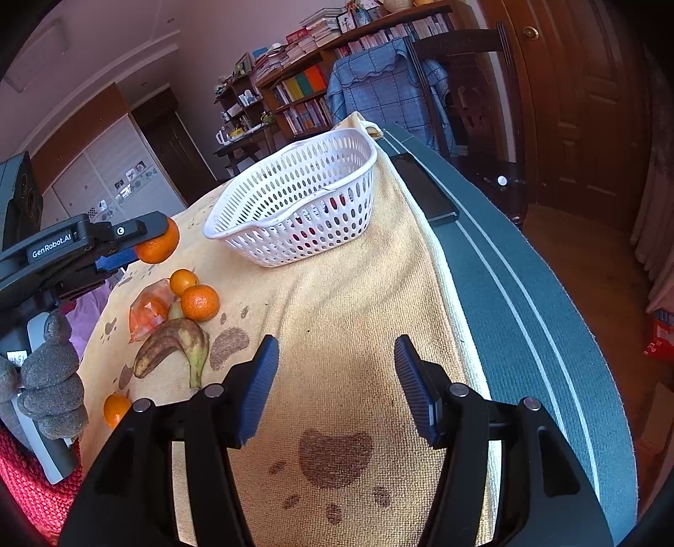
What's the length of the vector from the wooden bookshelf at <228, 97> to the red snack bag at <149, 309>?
About 2965 millimeters.
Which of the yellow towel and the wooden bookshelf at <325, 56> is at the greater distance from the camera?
The wooden bookshelf.
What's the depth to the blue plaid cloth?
About 888 millimeters.
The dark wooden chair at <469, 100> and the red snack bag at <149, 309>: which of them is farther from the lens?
The dark wooden chair.
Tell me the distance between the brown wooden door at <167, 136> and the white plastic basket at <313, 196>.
About 5492 millimeters.
